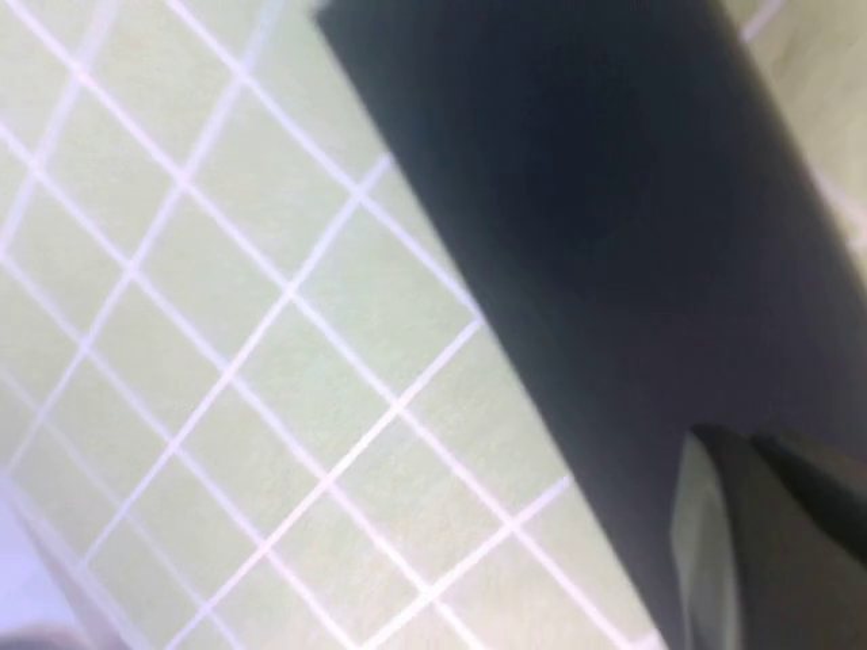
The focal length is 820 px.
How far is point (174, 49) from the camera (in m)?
0.238
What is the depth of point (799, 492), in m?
0.097
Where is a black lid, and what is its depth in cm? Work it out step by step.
Pixel: (610, 257)
Opposite edges: (493, 330), (798, 158)
Span in the image = √((798 − 493)² + (330 − 158)²) = 350 px
True span ≈ 8.3 cm
Distance = focal length × true span / span in the image = 820 × 8.3 / 350 = 19.4 cm
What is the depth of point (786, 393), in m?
0.191
